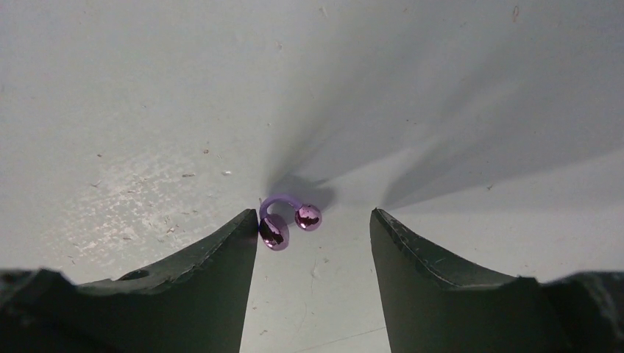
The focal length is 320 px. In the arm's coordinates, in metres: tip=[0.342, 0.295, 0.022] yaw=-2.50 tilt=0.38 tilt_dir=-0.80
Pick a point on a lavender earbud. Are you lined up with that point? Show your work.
Lavender earbud: at (271, 228)
Spot straight below the gripper: (314, 207)
Offset right in the image ~ -0.020 m
Offset up in the image ~ -0.009 m
Image right, in the arm's axes = (cos(yaw), sin(yaw)) = (cos(-2.50), sin(-2.50)) = (-0.801, -0.598)
Image up, in the arm's axes = (-sin(yaw), cos(yaw)) = (0.598, -0.801)
Move = offset right * image right + offset up * image up = -0.020 * (-0.801, -0.598) + (-0.009) * (0.598, -0.801) = (0.011, 0.019) m
New position = tip + move = (0.342, 0.295) + (0.011, 0.019) = (0.353, 0.314) m
Distance to move = sqrt(0.011**2 + 0.019**2) = 0.022 m
Lined up (within 0.02 m)? 0.022 >= 0.02, so no
